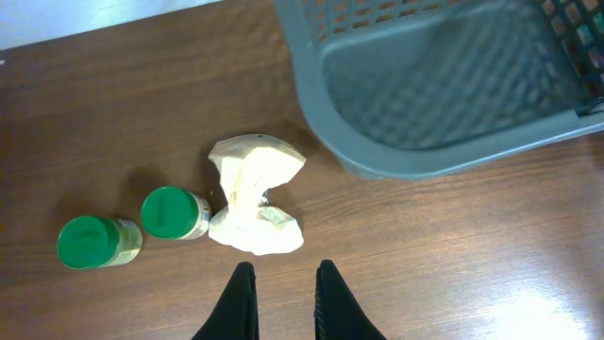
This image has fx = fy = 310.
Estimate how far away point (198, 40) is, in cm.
53.4
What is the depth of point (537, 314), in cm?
40.6
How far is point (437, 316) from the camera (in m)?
0.413
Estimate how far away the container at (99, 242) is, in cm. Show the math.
Real size ≈ 6.1 cm
Opposite edges: (100, 217), (100, 266)
Size in the image = 266 − 217 = 49 px
Distance = focal length × real size ÷ size in the image = 310 × 6.1 ÷ 49 = 38.6 cm
